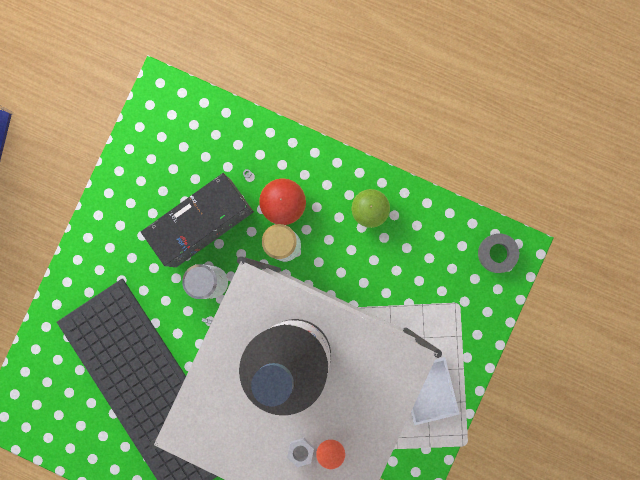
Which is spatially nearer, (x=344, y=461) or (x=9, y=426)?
(x=344, y=461)

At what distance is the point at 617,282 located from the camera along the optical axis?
2190 mm

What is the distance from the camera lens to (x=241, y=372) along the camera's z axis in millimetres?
757

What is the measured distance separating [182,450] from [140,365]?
0.53 metres

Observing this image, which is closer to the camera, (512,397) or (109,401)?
(109,401)

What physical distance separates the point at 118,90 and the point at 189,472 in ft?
3.77

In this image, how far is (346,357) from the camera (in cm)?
94.7

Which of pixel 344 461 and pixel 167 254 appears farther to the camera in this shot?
pixel 167 254

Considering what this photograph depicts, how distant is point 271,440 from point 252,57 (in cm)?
147.3

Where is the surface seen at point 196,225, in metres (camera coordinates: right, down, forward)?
(-0.192, -0.023, 1.383)

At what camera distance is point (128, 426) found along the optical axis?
1.46m

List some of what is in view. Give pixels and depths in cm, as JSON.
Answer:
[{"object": "keyboard", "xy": [131, 372], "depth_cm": 145.6}, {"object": "can", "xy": [204, 281], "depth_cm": 134.3}]

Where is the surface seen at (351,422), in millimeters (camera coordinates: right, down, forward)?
(33, 194, 943)

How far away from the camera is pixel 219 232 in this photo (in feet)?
4.72

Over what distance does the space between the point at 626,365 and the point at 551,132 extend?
1.979 ft

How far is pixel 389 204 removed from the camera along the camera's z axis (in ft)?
4.73

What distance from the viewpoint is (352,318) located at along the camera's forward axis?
94.9 cm

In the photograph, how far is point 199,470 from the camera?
144.4 cm
